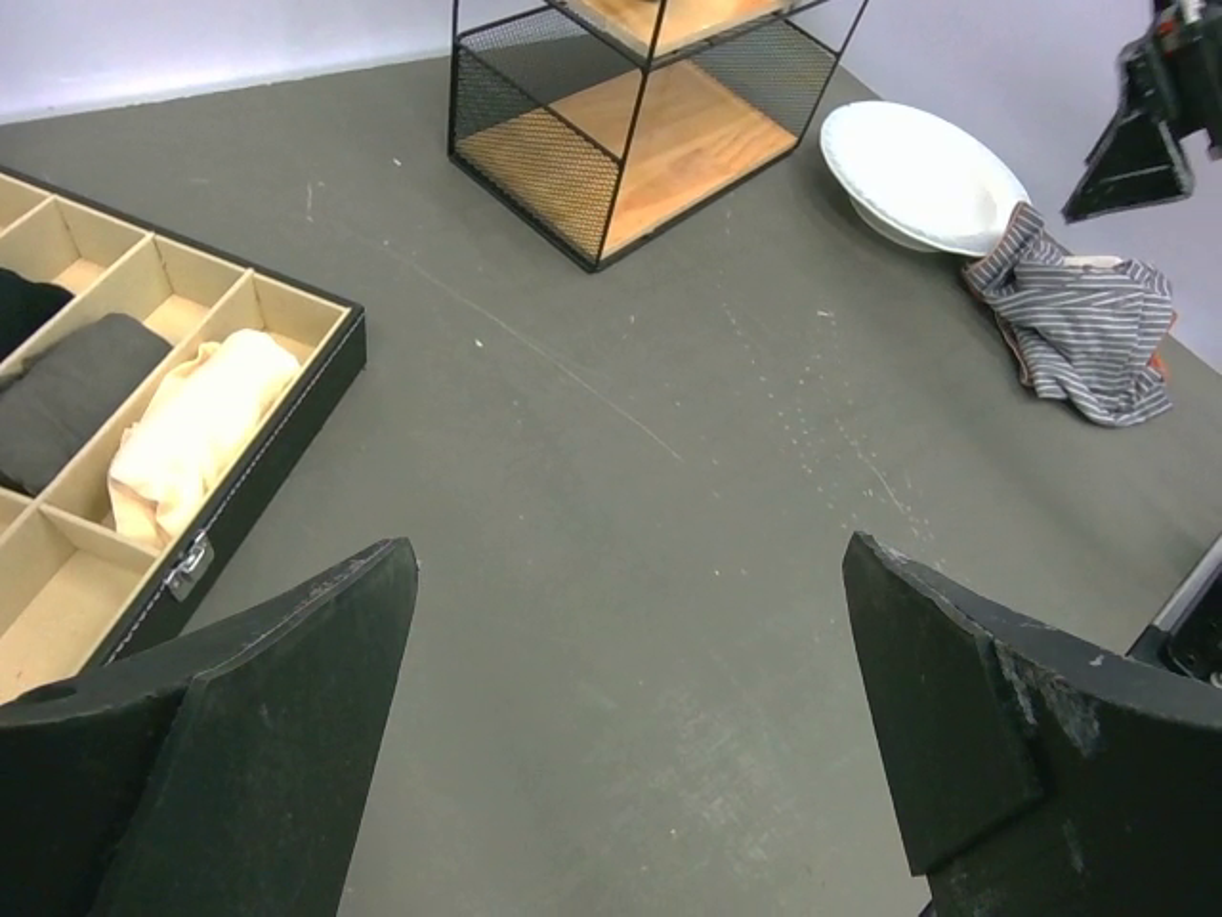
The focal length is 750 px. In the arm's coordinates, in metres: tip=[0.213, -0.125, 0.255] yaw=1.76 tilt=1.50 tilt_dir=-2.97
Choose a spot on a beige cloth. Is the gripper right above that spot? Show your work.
Beige cloth: at (205, 411)
Going straight down, the gripper lands at: (512, 805)
Error right in the picture ≈ -0.168 m
Error up in the picture ≈ 0.154 m
Picture right, in the arm's axes = (cos(yaw), sin(yaw)) = (cos(1.76), sin(1.76)) = (-0.188, 0.982)
Picture up, in the arm's axes = (-sin(yaw), cos(yaw)) = (-0.982, -0.188)
Move = error right · picture right + error up · picture up = -0.168 · (-0.188, 0.982) + 0.154 · (-0.982, -0.188) = (-0.120, -0.194) m
Target = tip + move = (0.213, -0.125) + (-0.120, -0.194) = (0.093, -0.319) m
Length of the move = √((-0.120)² + (-0.194)²) = 0.228 m
Lined up (within 0.02 m)? 0.228 ≥ 0.02, so no
